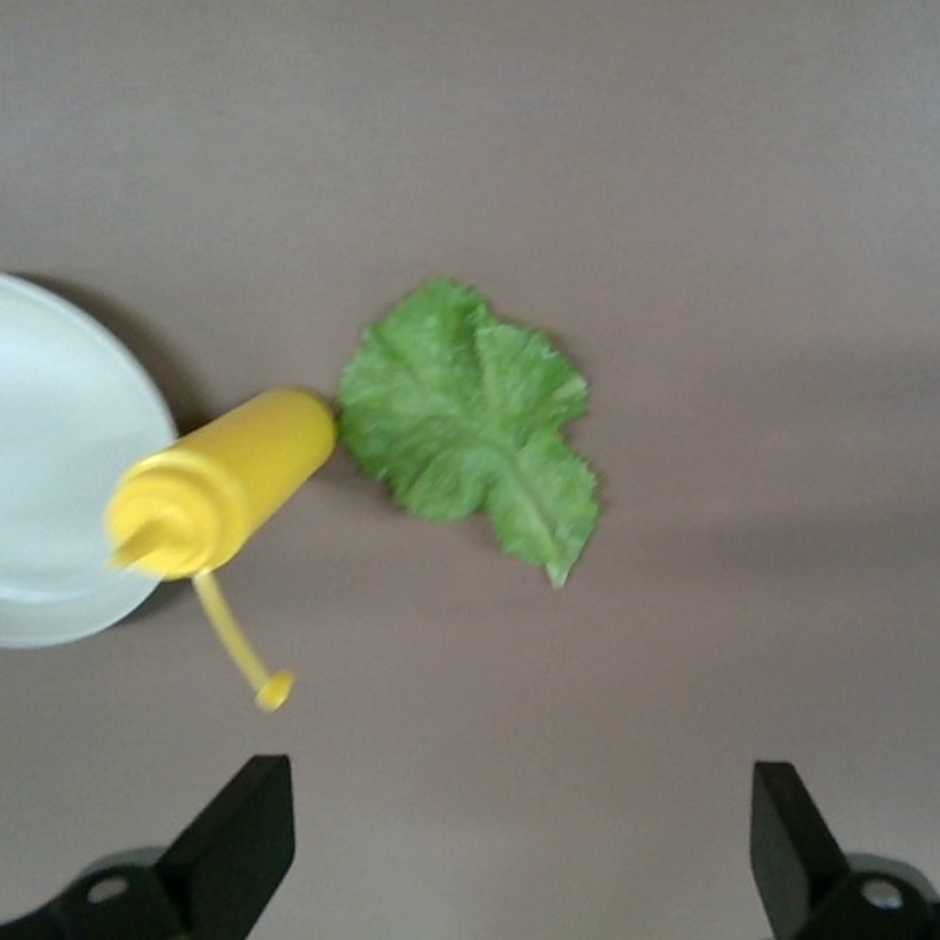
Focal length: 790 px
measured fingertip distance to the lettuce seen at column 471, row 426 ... 26.2 cm
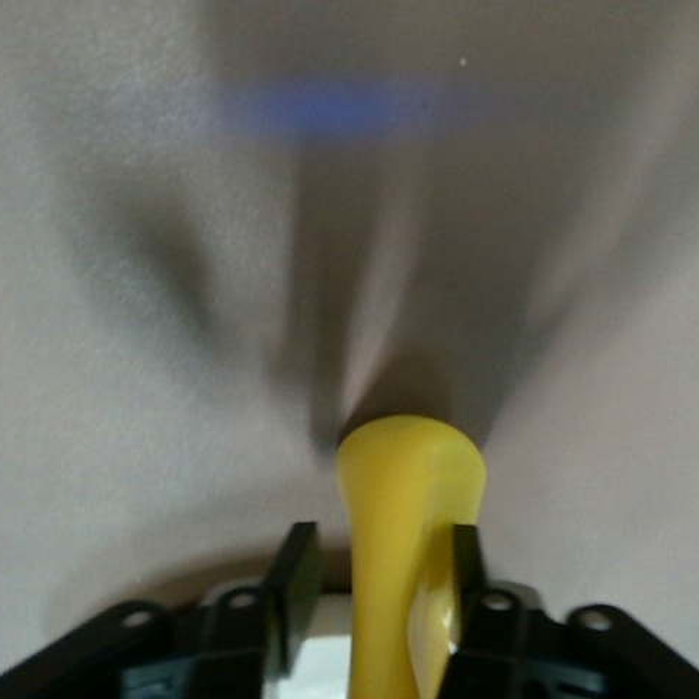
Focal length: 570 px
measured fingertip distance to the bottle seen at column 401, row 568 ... 2.2 cm
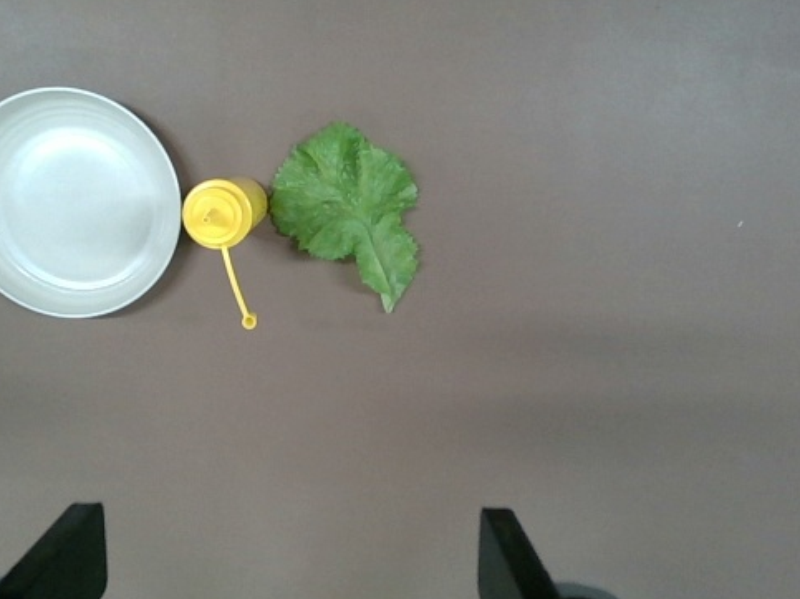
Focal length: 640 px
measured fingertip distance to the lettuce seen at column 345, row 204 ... 42.5 cm
